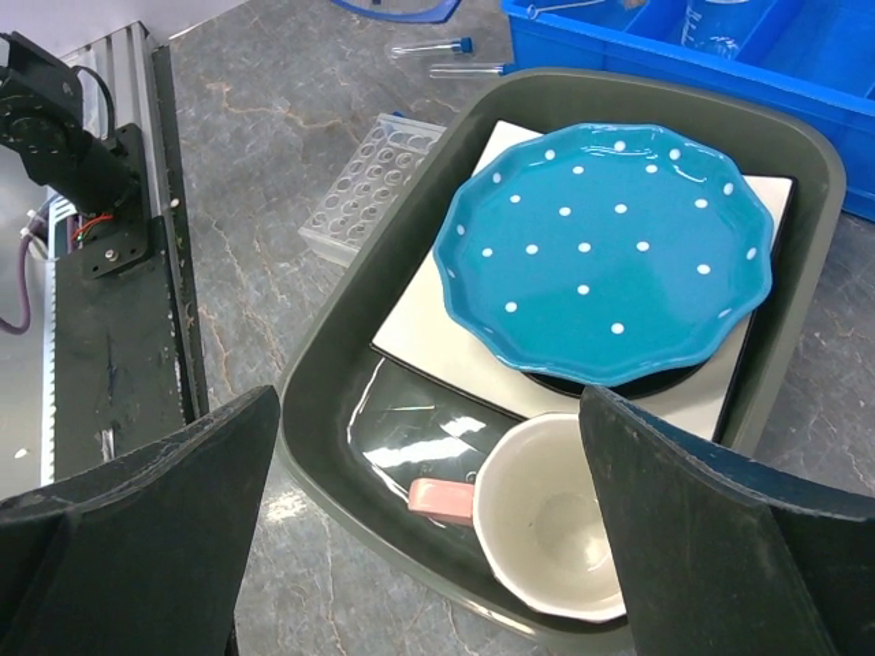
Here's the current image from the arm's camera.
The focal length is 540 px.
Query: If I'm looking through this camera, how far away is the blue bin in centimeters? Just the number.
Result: 41.8
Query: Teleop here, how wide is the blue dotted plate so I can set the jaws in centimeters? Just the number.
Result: 19.1
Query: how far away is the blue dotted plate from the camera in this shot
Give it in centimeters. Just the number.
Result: 33.4
